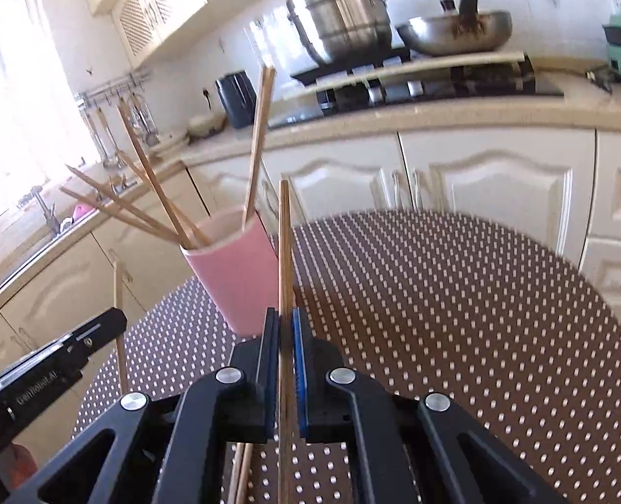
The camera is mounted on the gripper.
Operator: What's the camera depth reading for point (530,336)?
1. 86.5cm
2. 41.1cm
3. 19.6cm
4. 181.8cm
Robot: 3. 19.6cm
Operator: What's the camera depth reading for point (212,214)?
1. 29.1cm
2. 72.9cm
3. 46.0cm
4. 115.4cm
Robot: 4. 115.4cm
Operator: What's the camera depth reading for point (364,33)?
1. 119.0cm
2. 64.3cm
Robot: 2. 64.3cm
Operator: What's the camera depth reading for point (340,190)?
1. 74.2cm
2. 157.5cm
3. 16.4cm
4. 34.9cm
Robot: 1. 74.2cm
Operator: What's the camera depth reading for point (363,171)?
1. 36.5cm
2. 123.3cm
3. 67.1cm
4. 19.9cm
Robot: 3. 67.1cm
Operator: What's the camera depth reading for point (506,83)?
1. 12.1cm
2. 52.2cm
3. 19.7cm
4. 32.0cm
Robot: 2. 52.2cm
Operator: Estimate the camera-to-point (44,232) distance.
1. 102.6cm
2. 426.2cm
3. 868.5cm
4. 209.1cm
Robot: 1. 102.6cm
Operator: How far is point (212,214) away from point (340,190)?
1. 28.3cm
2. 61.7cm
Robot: 2. 61.7cm
